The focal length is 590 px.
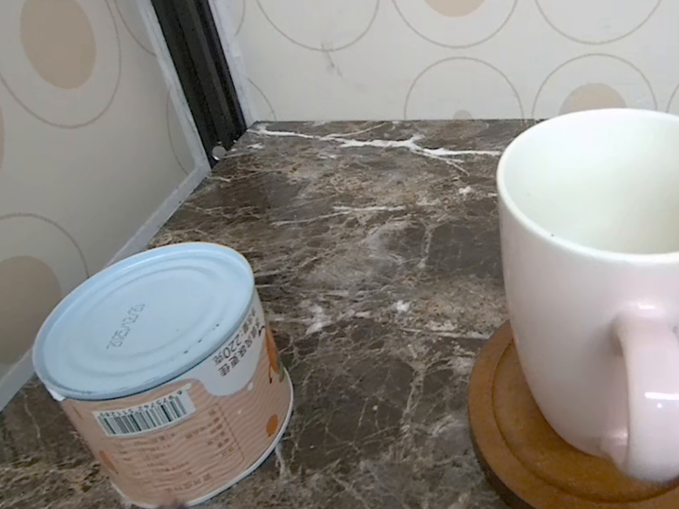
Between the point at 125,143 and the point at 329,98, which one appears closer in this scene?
the point at 125,143

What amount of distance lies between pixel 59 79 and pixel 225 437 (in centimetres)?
28.0

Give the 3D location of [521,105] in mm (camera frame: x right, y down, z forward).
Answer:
(155, -118, 472)

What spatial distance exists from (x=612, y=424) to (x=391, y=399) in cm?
10.9

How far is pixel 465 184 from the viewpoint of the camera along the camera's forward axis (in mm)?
382

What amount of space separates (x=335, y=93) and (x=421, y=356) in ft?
0.988

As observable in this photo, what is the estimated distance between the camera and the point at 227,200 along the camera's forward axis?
42.6cm

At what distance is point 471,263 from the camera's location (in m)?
0.321

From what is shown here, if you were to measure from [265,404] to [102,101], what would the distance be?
0.952 ft

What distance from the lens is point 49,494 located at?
277mm

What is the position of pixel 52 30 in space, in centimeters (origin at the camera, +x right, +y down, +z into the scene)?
(-17.2, -13.4, 41.9)

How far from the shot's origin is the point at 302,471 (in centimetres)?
25.2

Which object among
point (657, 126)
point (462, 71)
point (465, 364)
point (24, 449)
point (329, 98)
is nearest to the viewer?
point (657, 126)

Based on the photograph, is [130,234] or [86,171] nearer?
[86,171]

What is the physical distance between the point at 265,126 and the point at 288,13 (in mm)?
89

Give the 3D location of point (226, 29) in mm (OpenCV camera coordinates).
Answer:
(-88, -177, 518)

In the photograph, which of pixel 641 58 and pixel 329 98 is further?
pixel 329 98

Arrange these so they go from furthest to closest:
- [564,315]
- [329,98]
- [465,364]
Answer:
[329,98]
[465,364]
[564,315]

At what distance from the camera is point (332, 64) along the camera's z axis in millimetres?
506

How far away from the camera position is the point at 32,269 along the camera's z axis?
417 mm

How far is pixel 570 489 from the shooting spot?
0.667 ft

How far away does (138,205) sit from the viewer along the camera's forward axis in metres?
0.497

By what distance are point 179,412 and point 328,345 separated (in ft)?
0.289
